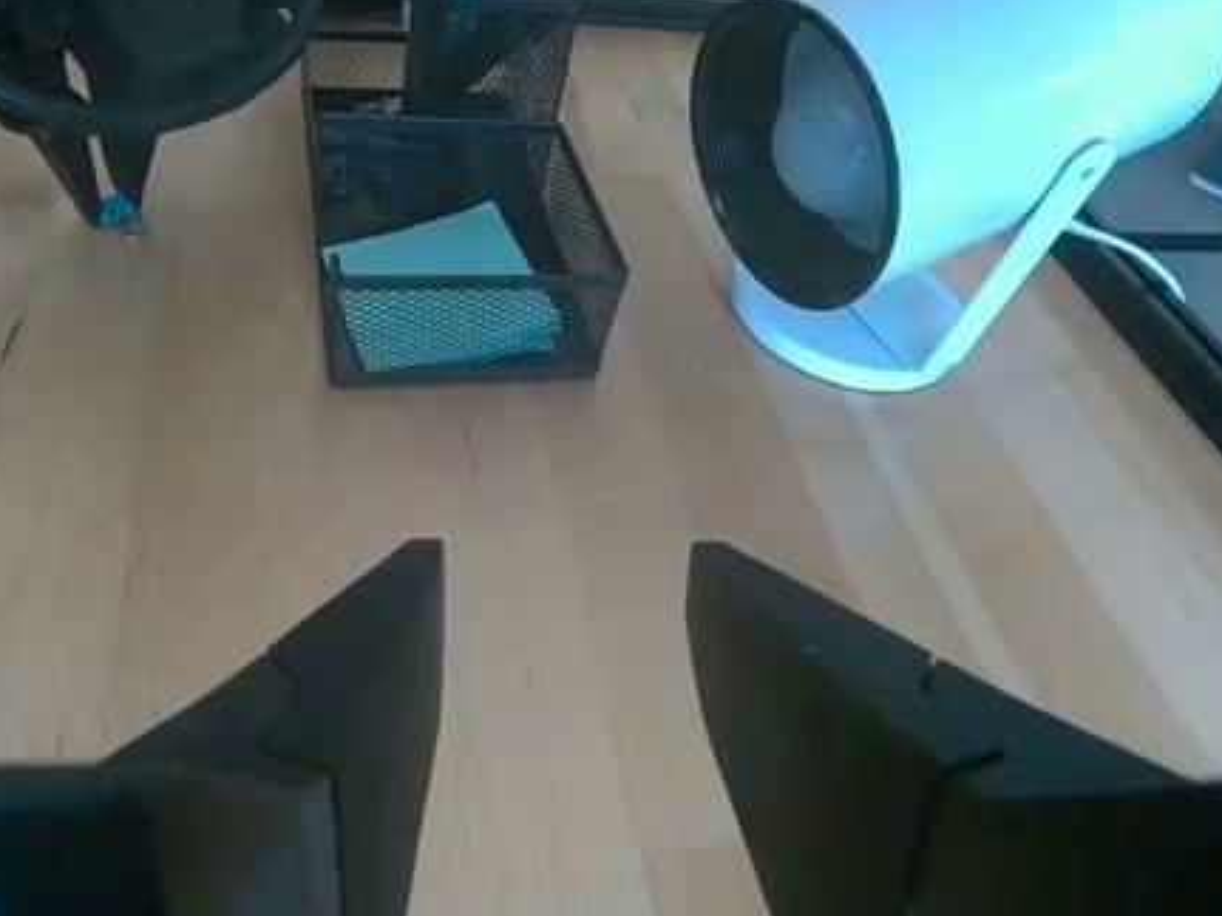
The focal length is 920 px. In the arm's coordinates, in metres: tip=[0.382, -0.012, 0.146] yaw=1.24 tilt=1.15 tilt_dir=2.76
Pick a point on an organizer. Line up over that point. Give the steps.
Organizer: at (443, 285)
Spot straight below the gripper: below the picture
Gap right in the picture ~ -0.013 m
Gap up in the picture ~ 0.195 m
Picture right, in the arm's axes = (cos(yaw), sin(yaw)) = (cos(1.24), sin(1.24)) = (0.325, 0.946)
Picture up, in the arm's axes = (-sin(yaw), cos(yaw)) = (-0.946, 0.325)
Move = gap right * picture right + gap up * picture up = -0.013 * (0.325, 0.946) + 0.195 * (-0.946, 0.325) = (-0.189, 0.051) m
Goal = tip + move = (0.382, -0.012) + (-0.189, 0.051) = (0.193, 0.039) m
Distance to move = sqrt((-0.189)**2 + 0.051**2) = 0.196 m
Lined up before moving (within 0.02 m)? 0.196 >= 0.02, so no
